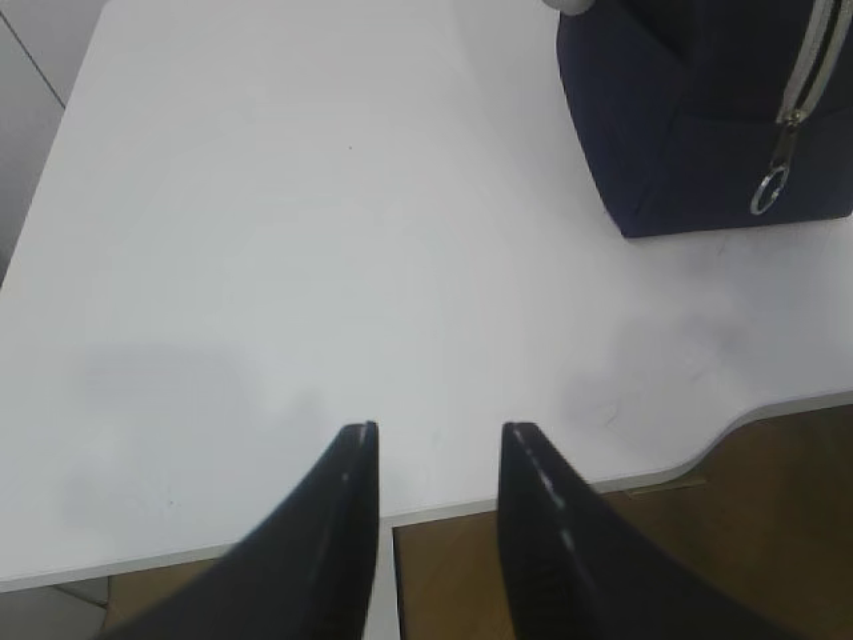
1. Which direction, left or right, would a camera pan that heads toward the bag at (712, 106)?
right
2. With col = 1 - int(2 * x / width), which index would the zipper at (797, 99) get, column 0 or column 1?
column 0
